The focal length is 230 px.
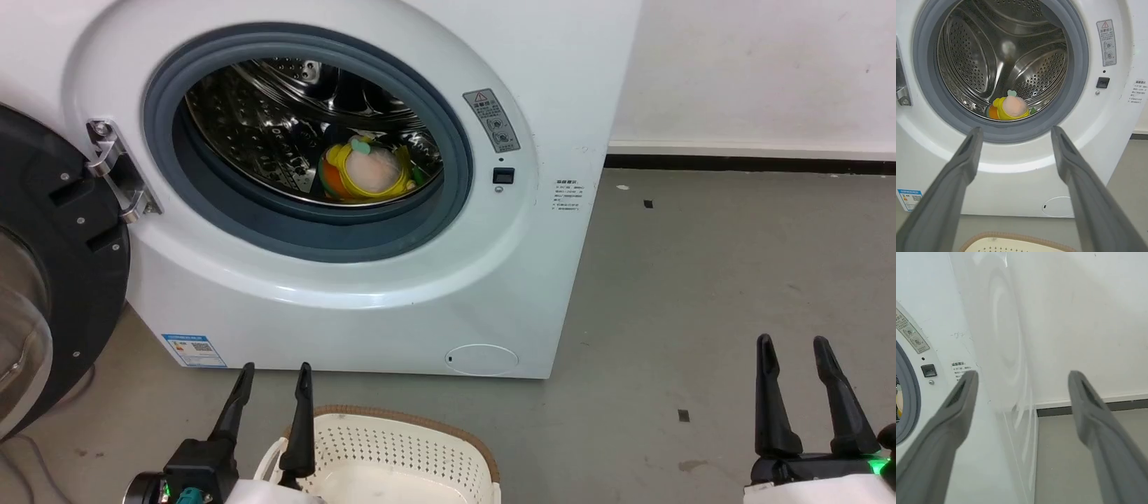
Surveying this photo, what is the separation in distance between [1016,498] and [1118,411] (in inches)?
23.80

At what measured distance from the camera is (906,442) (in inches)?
18.27

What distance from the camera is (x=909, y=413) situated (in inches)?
16.74

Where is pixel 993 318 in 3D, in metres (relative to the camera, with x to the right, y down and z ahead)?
(-0.058, -0.118, 0.448)

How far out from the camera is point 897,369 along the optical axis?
380 mm

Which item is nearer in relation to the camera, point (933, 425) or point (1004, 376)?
point (933, 425)

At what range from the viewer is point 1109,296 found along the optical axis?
0.750 m

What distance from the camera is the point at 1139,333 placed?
79.1cm

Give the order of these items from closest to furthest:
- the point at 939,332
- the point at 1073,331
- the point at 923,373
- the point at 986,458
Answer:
the point at 939,332 → the point at 923,373 → the point at 986,458 → the point at 1073,331

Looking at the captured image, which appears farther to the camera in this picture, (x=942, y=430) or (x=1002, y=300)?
(x=1002, y=300)

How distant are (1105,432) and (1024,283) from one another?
2.494ft

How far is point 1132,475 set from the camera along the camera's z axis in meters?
0.069

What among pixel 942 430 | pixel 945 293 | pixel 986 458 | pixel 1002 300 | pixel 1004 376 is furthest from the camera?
pixel 1002 300

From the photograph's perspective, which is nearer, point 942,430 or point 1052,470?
point 942,430

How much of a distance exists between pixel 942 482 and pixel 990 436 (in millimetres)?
344

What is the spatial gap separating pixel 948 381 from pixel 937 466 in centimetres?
31.1

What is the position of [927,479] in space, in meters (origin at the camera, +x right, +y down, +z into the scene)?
(-0.025, 0.027, 0.061)

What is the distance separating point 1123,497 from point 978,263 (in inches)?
16.38

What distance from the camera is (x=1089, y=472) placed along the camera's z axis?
71.0 cm

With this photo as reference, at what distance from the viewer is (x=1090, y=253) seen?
0.699 m

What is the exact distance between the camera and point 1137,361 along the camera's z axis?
32.76 inches

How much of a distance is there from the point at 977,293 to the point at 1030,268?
0.440m

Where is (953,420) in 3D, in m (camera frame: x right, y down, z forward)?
(-0.024, 0.014, 0.078)
